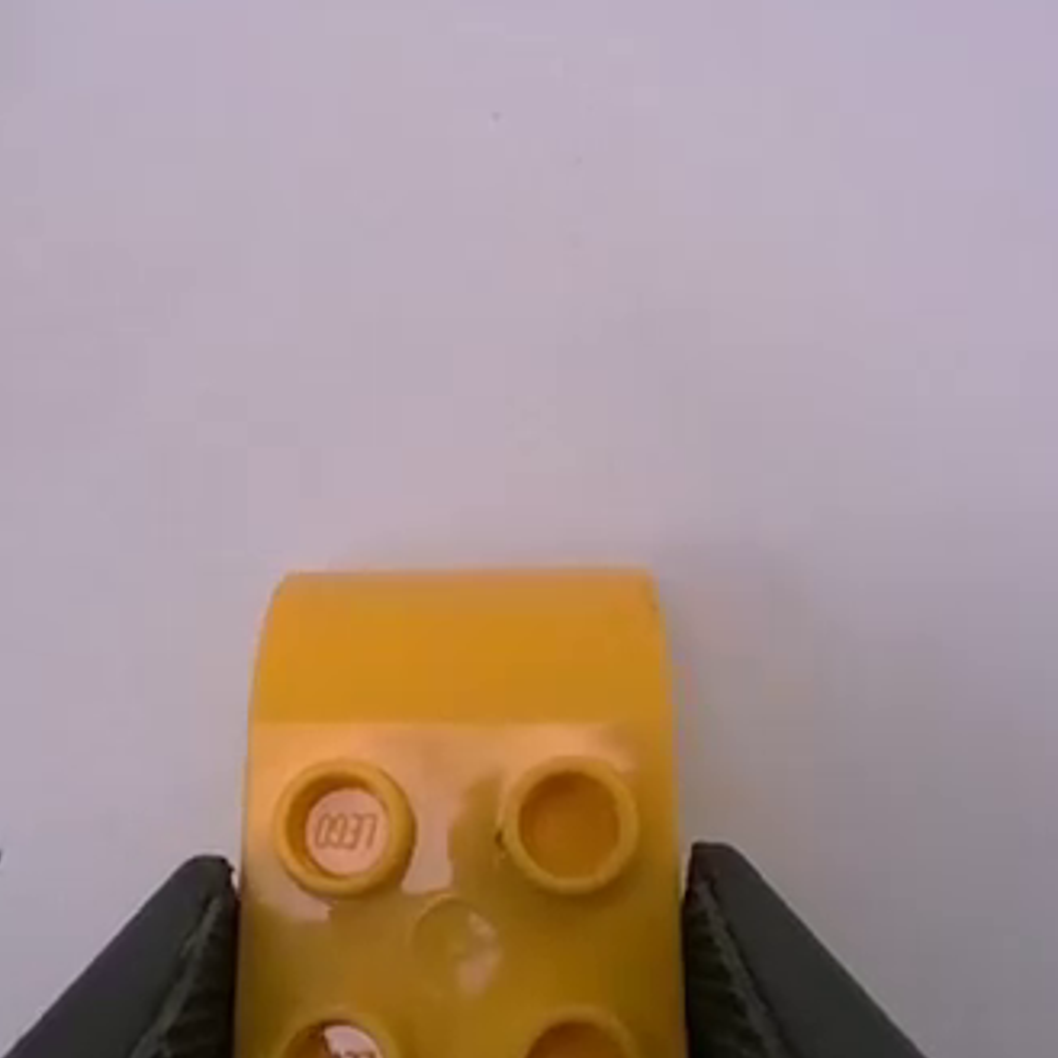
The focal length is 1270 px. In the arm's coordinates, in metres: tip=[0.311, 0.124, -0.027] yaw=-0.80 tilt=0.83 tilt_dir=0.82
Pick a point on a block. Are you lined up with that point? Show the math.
Block: at (458, 963)
Spot straight below the gripper: (466, 924)
Error right in the image ~ 0.000 m
Error up in the image ~ -0.003 m
Image right, in the arm's axes = (cos(yaw), sin(yaw)) = (cos(-0.80), sin(-0.80)) = (0.697, -0.717)
Image up, in the arm's axes = (-sin(yaw), cos(yaw)) = (0.717, 0.697)
Move = error right * image right + error up * image up = 0.000 * (0.697, -0.717) + (-0.003) * (0.717, 0.697) = (-0.002, -0.002) m
Target = tip + move = (0.311, 0.124) + (-0.002, -0.002) = (0.309, 0.122) m
Distance to move = sqrt((-0.002)**2 + (-0.002)**2) = 0.003 m
Lined up (within 0.02 m)? 0.003 < 0.02, so yes
